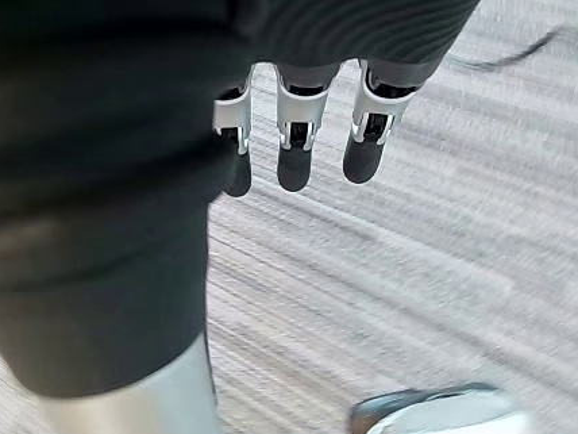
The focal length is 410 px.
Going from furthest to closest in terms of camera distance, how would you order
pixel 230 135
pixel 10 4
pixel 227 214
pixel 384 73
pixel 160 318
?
pixel 227 214, pixel 230 135, pixel 384 73, pixel 160 318, pixel 10 4

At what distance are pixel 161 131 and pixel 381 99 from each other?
105mm

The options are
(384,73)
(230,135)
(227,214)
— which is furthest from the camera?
(227,214)

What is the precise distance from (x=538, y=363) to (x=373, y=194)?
0.289 metres

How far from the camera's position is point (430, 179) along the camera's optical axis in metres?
0.583

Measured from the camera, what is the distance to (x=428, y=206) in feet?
1.885

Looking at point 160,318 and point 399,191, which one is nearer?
point 160,318

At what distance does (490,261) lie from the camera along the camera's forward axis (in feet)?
1.792

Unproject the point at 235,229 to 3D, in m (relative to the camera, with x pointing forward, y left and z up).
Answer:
(0.622, 0.082, -0.019)

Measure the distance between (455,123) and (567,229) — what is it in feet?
0.647

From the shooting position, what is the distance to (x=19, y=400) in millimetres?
632

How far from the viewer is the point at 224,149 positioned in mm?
66

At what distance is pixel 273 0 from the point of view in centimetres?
6.5

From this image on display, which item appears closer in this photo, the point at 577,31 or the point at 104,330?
the point at 104,330

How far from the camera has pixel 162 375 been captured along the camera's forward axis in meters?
0.065

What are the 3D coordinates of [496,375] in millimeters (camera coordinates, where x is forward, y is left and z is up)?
(514, -253, -194)

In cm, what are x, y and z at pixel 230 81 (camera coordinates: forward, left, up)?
(6.2, 0.9, 2.1)

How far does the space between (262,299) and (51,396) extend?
0.536 m

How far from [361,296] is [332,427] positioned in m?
0.173

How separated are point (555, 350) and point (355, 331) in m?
0.236

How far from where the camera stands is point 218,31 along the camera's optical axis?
0.054 m

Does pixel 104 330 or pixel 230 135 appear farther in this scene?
pixel 230 135

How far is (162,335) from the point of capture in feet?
0.208
